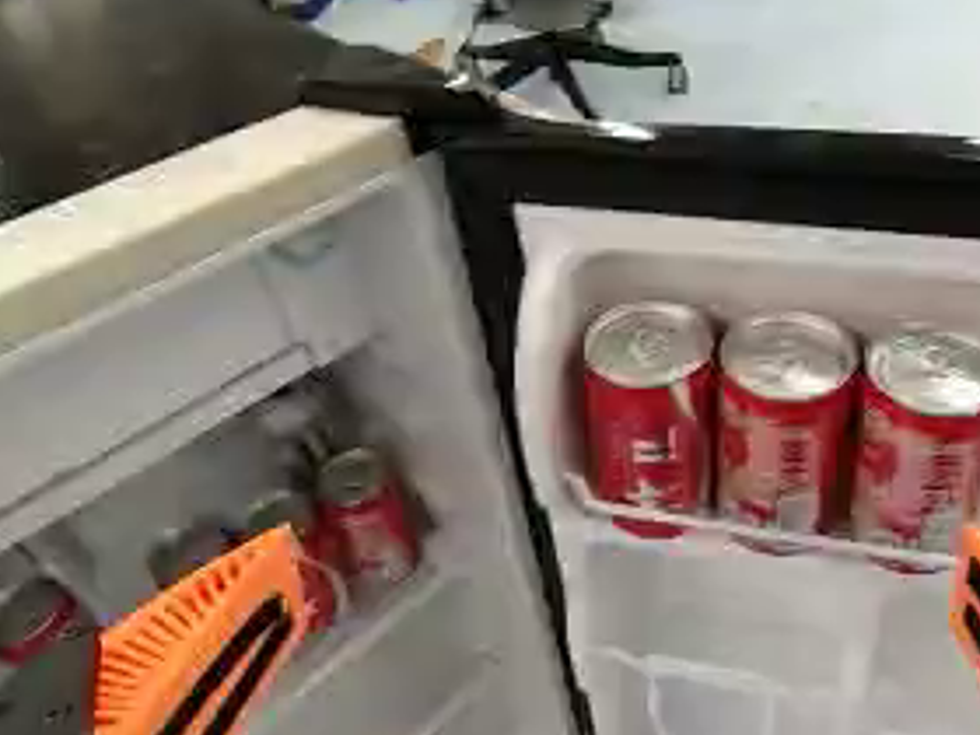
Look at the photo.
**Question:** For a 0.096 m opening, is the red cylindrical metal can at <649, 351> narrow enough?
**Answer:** Yep

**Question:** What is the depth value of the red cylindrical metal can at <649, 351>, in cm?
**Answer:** Roughly 34.3 cm.

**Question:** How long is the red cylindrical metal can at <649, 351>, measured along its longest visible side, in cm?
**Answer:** I'd guess 8.9 cm.

